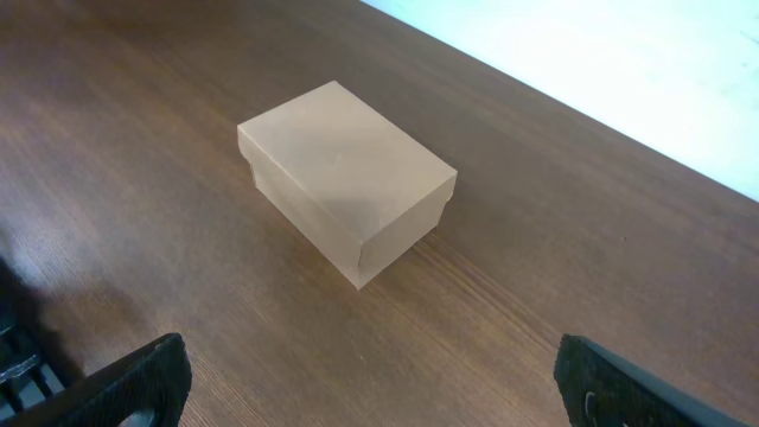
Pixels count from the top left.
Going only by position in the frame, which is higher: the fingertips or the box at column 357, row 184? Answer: the box at column 357, row 184
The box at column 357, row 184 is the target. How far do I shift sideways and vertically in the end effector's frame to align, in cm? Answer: left: 2.0 centimeters, down: 6.0 centimeters
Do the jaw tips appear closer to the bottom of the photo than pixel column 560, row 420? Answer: no
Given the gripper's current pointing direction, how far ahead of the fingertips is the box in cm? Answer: 28.0 centimeters
